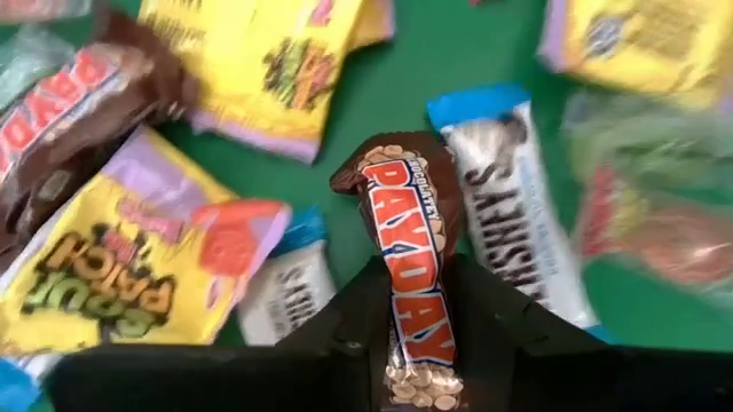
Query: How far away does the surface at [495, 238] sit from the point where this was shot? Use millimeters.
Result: 115 mm
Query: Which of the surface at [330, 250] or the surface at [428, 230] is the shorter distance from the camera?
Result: the surface at [428, 230]
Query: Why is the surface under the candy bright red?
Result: It's actually green, not red.
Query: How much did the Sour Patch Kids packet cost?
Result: Can't tell from the photo.
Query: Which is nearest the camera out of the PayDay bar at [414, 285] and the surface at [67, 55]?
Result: the PayDay bar at [414, 285]
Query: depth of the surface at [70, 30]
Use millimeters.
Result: 137 mm
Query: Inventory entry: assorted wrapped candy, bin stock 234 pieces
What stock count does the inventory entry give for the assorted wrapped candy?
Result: The entry lists 234 pieces.
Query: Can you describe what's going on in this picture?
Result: Assorted wrapped candies are scattered over a green surface, including brown PayDay wrappers, yellow Sour Patch Kids packets and white-and-blue Hershey's bars. Dark gripper fingers reach in from the bottom edge, around a PayDay bar near the middle.
